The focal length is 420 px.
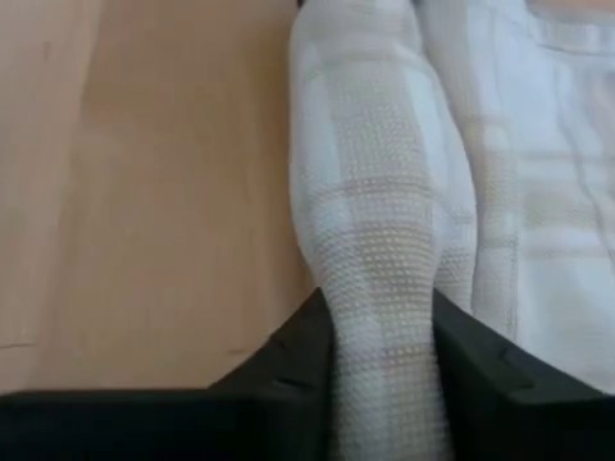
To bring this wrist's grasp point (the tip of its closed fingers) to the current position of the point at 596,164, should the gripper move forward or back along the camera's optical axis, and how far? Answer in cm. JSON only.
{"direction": "forward", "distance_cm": 3.3}

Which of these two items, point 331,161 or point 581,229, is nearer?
point 331,161

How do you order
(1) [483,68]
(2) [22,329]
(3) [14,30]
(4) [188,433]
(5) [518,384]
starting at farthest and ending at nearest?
(1) [483,68], (3) [14,30], (2) [22,329], (5) [518,384], (4) [188,433]

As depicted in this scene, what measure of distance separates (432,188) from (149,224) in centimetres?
6.9

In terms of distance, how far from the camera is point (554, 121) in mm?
146

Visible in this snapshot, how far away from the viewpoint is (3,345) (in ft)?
0.293

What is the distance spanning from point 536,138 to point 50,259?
0.494 ft

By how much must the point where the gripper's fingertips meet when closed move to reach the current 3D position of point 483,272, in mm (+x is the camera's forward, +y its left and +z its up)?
(10, -32, 7)

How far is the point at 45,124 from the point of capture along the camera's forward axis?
0.109 m

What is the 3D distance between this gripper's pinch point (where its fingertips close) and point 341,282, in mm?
26

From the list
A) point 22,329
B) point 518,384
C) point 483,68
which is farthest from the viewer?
point 483,68

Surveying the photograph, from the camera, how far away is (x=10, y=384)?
0.285 feet

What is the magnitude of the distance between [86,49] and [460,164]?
11.1cm

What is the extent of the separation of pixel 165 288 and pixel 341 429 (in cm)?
4.8

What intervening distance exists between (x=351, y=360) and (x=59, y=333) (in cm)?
6.0

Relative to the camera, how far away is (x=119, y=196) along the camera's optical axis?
0.342 feet

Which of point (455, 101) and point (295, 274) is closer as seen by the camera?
point (295, 274)

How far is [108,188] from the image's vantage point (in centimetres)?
10.5

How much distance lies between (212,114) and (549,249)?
0.110 metres

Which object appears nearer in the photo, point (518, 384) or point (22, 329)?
point (518, 384)

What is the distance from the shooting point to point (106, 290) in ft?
0.307

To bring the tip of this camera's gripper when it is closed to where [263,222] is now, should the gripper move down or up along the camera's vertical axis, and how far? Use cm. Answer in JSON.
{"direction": "up", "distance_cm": 2.1}

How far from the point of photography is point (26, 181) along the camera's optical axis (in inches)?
4.07

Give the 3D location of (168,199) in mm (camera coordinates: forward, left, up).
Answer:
(105, 34, 8)

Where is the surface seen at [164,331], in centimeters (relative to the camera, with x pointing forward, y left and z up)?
(9.1, 3.0, -2.1)

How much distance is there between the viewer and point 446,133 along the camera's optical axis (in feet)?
0.384

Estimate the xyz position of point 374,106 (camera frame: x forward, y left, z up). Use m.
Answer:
(0.103, -0.017, 0.031)
